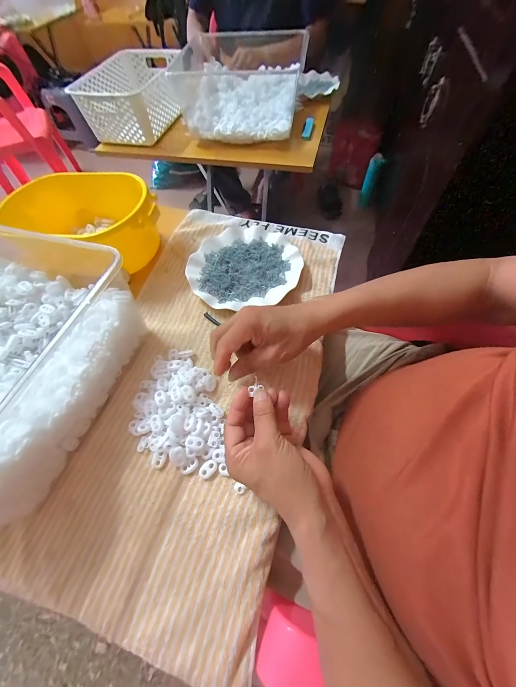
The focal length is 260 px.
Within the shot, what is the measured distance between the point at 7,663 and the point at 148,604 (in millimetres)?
731

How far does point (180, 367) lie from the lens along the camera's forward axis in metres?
0.359

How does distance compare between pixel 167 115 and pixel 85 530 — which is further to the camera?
pixel 167 115

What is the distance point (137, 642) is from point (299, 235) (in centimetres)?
57.6

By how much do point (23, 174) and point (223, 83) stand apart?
52.23 inches

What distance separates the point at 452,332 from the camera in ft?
1.088

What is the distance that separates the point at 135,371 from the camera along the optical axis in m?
0.384

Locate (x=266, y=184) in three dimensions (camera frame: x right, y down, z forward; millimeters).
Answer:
(32, -610, 997)

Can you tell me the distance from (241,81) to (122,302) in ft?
2.492

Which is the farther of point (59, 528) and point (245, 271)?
point (245, 271)

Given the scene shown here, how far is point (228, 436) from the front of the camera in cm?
27.0

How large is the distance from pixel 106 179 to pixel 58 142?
5.175 feet

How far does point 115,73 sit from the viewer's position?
0.747m

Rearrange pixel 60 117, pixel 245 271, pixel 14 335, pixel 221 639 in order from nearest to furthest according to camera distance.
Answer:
pixel 221 639 < pixel 14 335 < pixel 245 271 < pixel 60 117

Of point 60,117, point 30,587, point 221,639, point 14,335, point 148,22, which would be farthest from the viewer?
point 60,117

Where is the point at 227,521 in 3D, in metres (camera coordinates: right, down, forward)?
(-0.033, 0.190, 0.277)

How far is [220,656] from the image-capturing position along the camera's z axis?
0.754 ft

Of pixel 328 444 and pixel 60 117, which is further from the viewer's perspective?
pixel 60 117

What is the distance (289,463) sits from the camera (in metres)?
0.226

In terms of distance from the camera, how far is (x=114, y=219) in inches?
20.19

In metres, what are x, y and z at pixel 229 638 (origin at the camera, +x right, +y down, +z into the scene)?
(-0.026, 0.268, 0.236)

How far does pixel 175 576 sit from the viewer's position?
0.260 m

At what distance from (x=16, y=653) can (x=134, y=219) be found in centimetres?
98.8
